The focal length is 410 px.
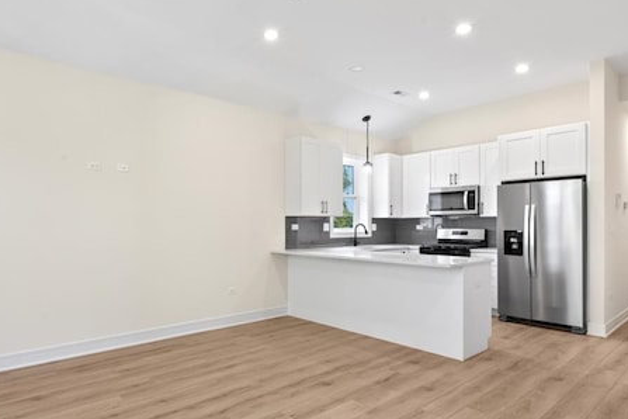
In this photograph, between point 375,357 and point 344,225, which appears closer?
point 375,357

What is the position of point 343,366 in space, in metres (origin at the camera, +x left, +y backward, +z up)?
(-0.25, -3.62, -1.41)

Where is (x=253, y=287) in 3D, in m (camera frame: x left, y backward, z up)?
(0.82, -5.32, -1.05)

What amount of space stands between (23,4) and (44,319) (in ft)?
8.91

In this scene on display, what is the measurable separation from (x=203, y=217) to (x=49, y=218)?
1668 mm

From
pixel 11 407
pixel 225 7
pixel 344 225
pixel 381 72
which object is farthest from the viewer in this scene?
pixel 344 225

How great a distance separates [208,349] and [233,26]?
3.18 meters

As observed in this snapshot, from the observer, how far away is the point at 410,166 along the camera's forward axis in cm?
704

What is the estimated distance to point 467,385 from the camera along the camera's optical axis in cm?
325

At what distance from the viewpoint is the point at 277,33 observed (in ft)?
13.0

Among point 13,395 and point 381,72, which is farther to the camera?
point 381,72

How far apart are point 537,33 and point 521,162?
184 centimetres

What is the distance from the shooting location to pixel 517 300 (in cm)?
535

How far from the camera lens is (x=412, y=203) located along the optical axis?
7.00 metres

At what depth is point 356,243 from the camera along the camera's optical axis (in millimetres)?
6926

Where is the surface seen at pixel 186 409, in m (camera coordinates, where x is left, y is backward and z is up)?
(0.89, -2.68, -1.39)

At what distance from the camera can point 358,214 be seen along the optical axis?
7047 millimetres

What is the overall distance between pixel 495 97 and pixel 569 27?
84.1 inches

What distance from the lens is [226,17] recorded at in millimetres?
3625

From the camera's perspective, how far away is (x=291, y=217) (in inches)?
233

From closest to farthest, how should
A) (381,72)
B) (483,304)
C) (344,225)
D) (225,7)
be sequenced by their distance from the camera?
1. (225,7)
2. (483,304)
3. (381,72)
4. (344,225)

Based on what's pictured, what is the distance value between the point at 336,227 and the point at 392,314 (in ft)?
8.28

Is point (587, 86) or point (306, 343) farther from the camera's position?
point (587, 86)
